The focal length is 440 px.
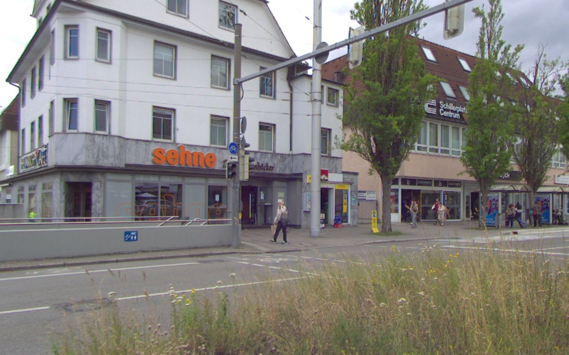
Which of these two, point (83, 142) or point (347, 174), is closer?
point (83, 142)

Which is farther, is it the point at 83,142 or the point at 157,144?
the point at 157,144

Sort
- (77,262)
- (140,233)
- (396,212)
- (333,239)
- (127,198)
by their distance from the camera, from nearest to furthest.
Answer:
(77,262)
(140,233)
(333,239)
(127,198)
(396,212)

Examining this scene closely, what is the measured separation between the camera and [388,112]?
2176 cm

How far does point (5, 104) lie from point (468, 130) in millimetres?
34798

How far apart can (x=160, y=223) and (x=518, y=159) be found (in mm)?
24311

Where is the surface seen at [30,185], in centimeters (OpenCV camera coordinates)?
(-1366, 45, 2410)

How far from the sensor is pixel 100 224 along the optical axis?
16.4 meters

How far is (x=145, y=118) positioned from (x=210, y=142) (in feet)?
11.5

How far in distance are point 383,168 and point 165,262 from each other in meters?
13.7

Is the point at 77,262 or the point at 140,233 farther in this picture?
the point at 140,233

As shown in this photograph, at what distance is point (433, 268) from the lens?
15.6 ft

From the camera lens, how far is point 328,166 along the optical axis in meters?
26.1

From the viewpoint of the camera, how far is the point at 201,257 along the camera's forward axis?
12592 millimetres

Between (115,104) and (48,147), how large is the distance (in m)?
3.26

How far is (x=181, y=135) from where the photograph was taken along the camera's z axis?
2166cm

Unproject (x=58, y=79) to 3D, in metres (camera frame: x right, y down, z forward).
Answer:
(-9.38, -3.90, 18.68)

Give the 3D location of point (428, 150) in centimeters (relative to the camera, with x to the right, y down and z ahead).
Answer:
(1015, -182, 3080)

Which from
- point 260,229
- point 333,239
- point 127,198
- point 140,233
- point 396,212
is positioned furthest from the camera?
point 396,212

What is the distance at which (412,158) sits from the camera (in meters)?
29.9

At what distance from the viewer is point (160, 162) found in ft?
68.5

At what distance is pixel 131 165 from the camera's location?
19.6 metres

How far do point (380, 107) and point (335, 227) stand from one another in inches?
247
